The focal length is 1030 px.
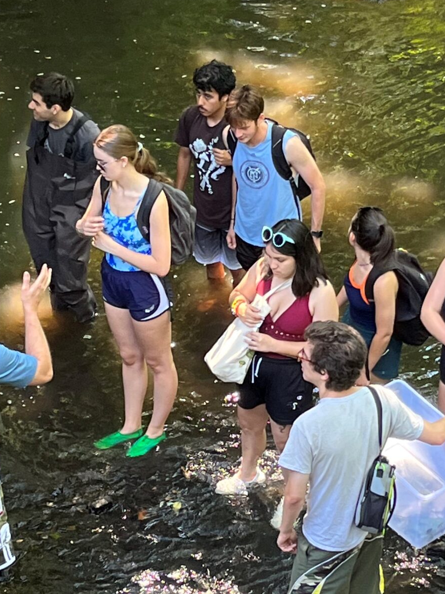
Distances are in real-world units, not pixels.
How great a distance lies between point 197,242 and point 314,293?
2485mm

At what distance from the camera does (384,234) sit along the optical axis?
551cm

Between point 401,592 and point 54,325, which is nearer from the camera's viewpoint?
point 401,592

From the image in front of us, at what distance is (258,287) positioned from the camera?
5529 millimetres

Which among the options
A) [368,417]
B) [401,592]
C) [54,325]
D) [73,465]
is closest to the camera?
[368,417]

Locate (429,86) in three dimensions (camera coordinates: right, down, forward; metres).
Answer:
(2.21, -2.23, 11.12)

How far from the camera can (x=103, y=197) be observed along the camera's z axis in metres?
6.27

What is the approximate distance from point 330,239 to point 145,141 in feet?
7.91

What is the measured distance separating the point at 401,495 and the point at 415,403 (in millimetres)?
535

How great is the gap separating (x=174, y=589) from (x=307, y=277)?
1902 mm

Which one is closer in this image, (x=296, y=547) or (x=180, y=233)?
(x=296, y=547)

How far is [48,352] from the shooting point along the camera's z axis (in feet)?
16.5

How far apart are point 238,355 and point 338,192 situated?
3.87 metres

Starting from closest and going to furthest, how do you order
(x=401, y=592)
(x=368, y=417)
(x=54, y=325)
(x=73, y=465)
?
1. (x=368, y=417)
2. (x=401, y=592)
3. (x=73, y=465)
4. (x=54, y=325)

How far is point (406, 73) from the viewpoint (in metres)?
11.4

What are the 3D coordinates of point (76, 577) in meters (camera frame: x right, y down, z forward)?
(-0.83, 1.60, 5.79)

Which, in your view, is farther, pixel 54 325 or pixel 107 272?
pixel 54 325

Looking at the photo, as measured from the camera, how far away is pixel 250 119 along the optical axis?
6387 millimetres

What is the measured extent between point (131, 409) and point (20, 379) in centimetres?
202

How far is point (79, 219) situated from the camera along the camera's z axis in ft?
21.8

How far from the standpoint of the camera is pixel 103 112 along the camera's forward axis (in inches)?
417

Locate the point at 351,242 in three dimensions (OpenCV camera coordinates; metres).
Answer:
(0.72, -0.30, 5.75)

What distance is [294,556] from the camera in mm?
5371
